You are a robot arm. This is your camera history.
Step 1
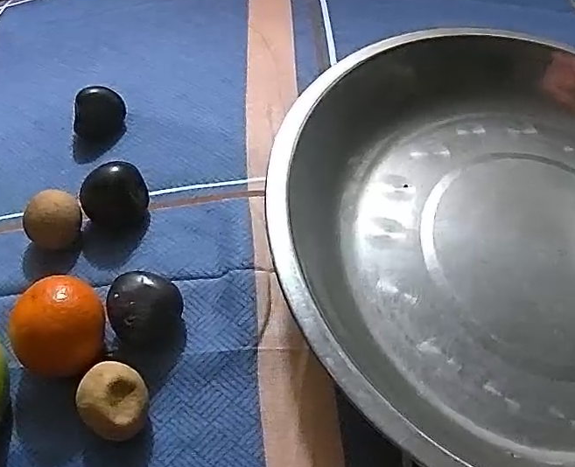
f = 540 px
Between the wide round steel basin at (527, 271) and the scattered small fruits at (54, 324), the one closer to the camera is the scattered small fruits.
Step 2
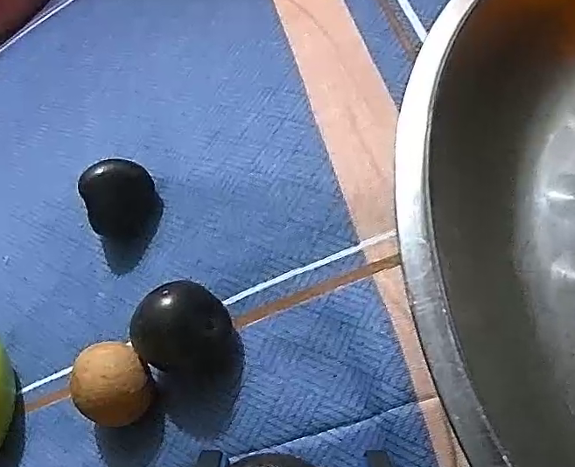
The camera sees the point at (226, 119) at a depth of 0.19 m.
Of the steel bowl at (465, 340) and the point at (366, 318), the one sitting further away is the point at (366, 318).
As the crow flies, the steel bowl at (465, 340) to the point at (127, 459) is 0.11 m.
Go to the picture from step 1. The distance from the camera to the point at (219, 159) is 0.24 m.
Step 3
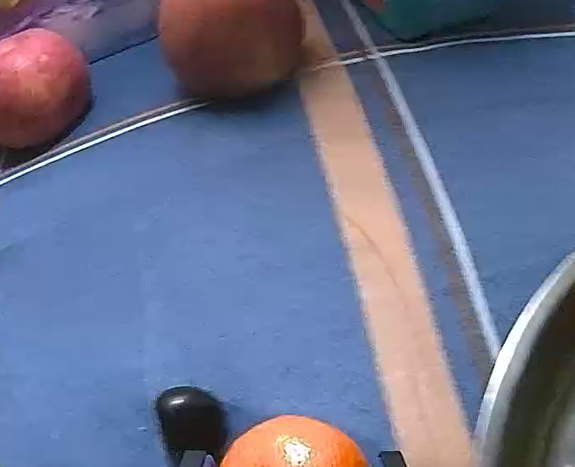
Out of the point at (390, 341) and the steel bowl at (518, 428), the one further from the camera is the point at (390, 341).
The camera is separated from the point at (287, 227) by 0.23 m.
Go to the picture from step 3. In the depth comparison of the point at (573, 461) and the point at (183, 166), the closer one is the point at (573, 461).
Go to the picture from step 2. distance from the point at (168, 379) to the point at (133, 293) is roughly 0.03 m
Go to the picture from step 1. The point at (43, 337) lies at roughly 0.16 m from the camera.
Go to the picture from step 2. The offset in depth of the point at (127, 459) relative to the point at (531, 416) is 0.05 m.
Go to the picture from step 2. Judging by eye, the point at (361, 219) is 0.15 m from the camera.
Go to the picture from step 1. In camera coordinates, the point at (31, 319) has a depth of 0.16 m.
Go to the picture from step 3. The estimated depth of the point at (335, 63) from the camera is 0.29 m.
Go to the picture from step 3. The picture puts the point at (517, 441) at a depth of 0.15 m.
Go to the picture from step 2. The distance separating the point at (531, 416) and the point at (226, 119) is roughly 0.14 m.
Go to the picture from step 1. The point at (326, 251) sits 0.20 m from the camera.
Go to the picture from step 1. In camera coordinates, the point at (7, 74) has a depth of 0.30 m.
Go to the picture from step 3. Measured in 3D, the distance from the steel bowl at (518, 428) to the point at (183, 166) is 0.20 m.
